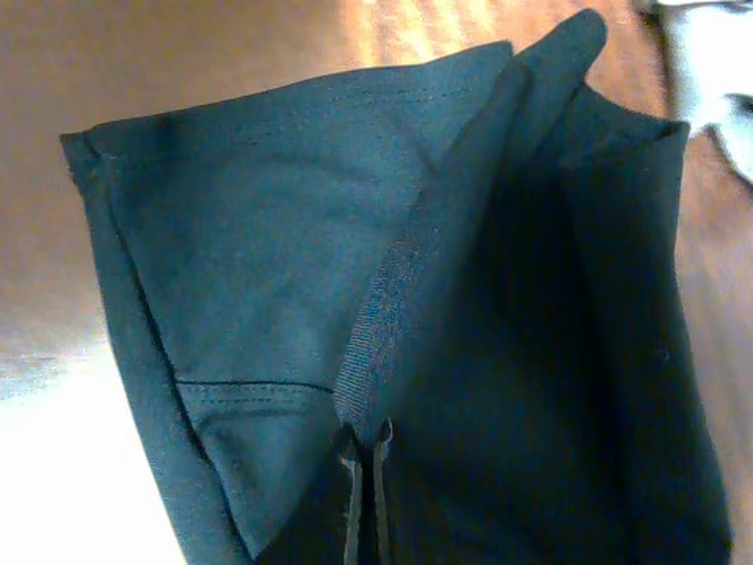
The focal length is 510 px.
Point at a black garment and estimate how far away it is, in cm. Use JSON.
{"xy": [383, 233], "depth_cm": 14.2}
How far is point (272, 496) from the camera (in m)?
0.13
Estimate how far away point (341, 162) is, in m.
0.14
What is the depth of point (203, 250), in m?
0.13
